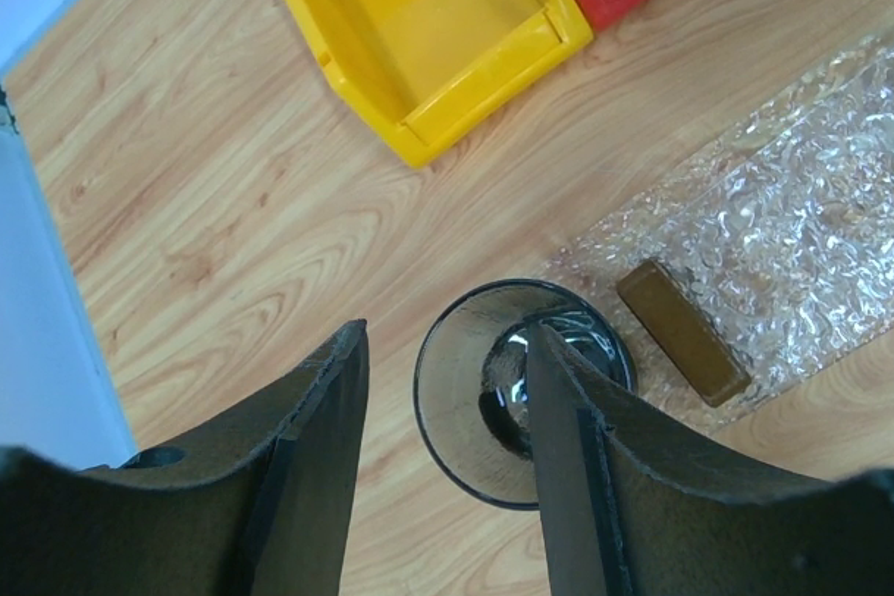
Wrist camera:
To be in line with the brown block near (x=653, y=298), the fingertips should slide 0.079 m to the right.
